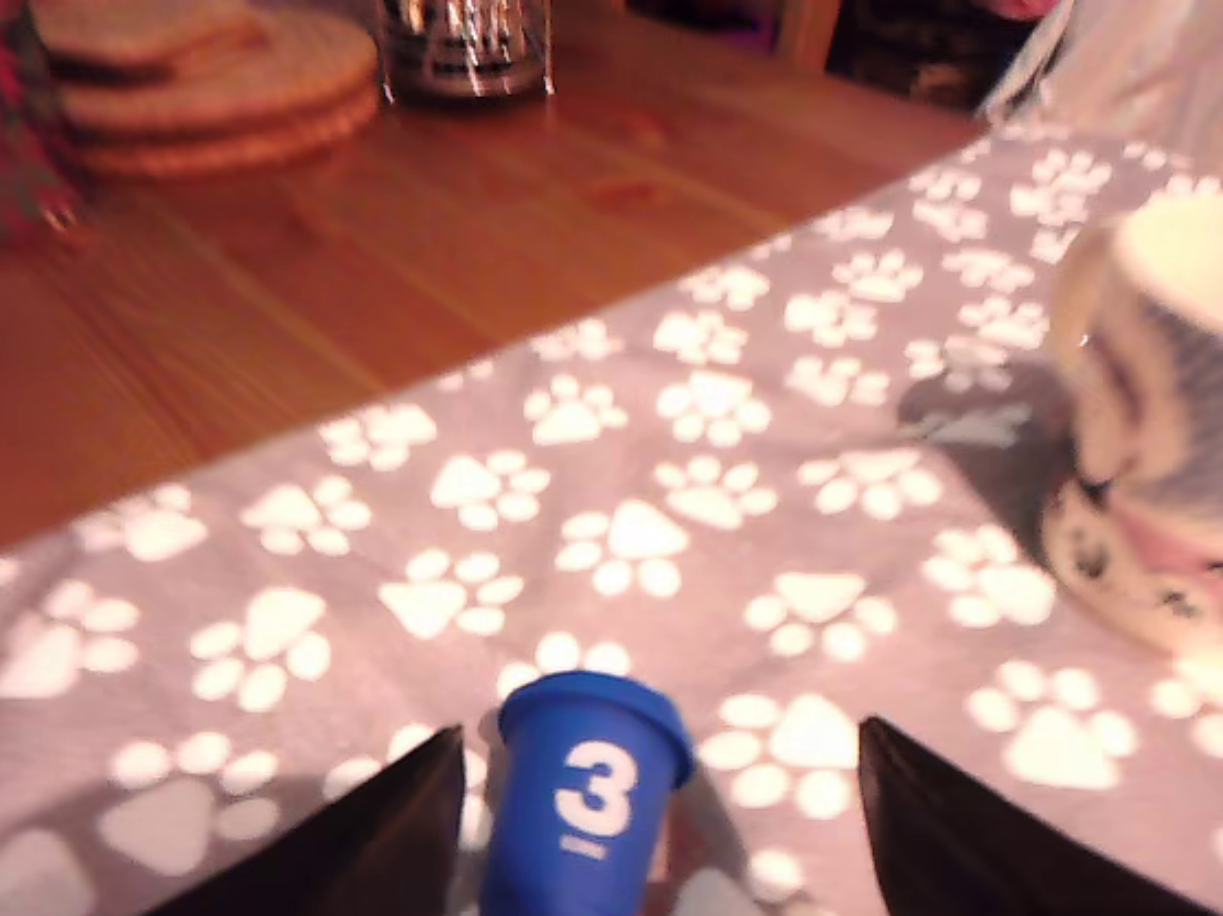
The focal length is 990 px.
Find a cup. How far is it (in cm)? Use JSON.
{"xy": [1197, 428], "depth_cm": 19.2}
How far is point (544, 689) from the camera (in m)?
0.172
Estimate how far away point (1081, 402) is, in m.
0.223
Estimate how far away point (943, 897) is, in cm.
9.8
